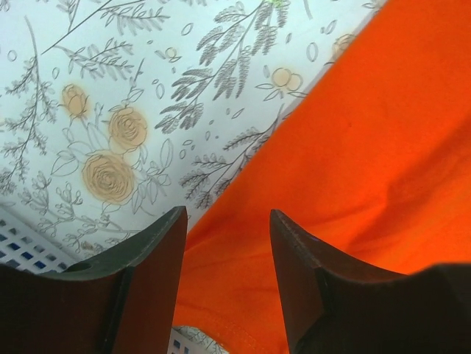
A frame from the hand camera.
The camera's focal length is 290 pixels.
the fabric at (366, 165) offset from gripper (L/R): 3.3 inches right.
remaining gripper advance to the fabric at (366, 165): 1.5 inches.
